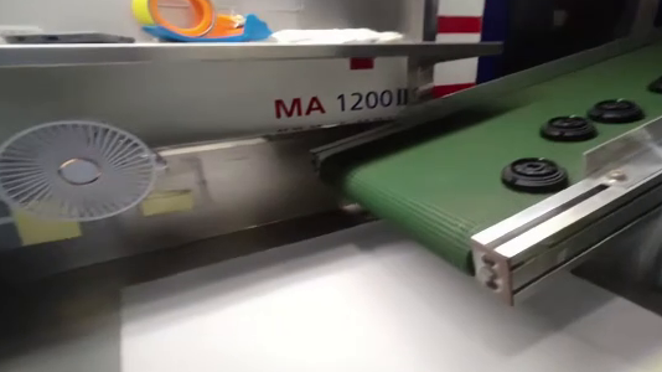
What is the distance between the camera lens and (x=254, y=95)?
0.696 m

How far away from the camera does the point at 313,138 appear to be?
2.657ft

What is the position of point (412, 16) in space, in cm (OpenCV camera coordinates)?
(14.4, -39.6, 65.3)

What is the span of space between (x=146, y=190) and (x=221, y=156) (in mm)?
176

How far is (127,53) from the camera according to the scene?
0.521 m

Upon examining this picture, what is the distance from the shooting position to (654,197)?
388 millimetres

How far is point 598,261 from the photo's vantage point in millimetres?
575

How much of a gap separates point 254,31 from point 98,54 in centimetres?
21.7

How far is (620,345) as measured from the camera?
42.6cm

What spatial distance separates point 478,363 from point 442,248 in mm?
176

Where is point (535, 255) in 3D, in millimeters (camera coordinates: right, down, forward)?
(171, 76, 324)

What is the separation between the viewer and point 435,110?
664mm

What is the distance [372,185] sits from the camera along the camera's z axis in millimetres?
488

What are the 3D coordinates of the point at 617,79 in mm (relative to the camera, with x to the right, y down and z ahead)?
(508, -249, 649)

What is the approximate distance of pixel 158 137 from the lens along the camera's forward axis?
670 mm
